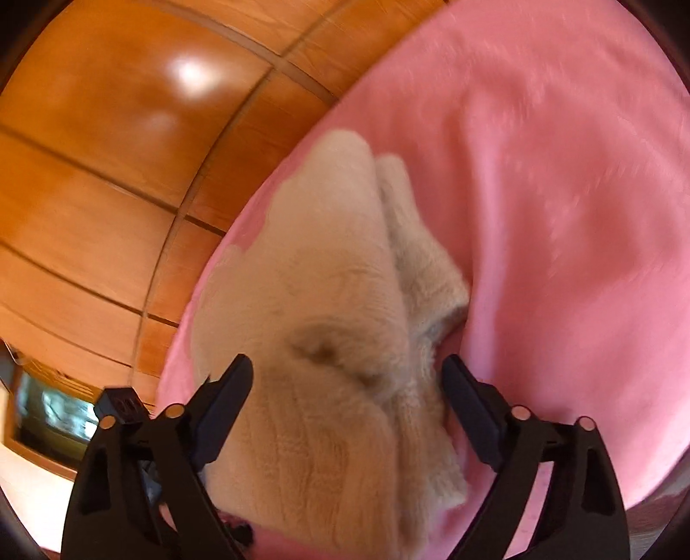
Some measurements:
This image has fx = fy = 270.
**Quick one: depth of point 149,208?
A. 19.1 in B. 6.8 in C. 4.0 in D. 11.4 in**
A.

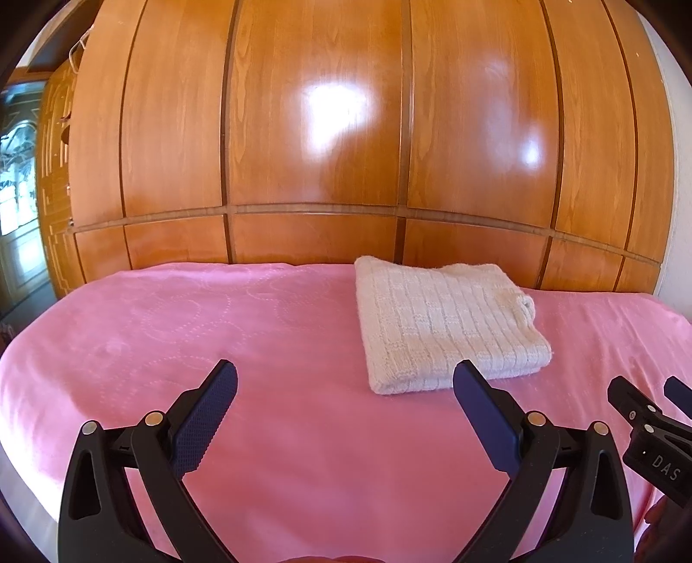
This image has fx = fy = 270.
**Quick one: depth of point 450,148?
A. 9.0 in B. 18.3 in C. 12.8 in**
B.

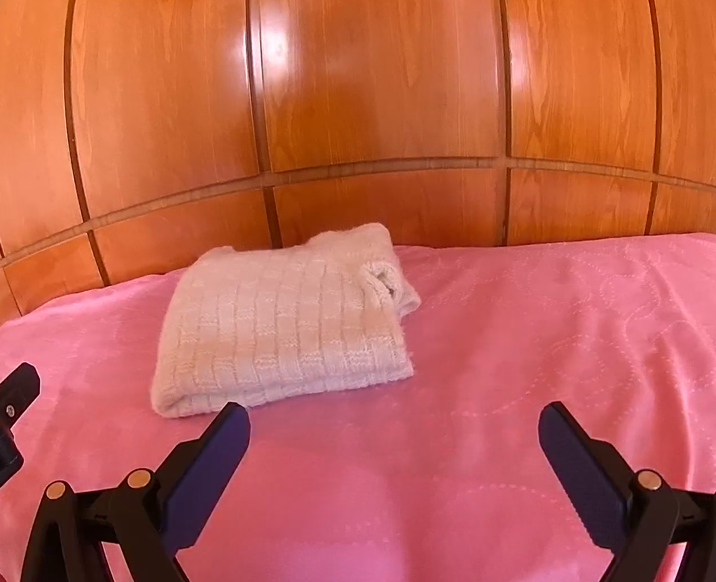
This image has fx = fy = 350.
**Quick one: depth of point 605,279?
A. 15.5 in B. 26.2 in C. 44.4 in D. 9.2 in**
A.

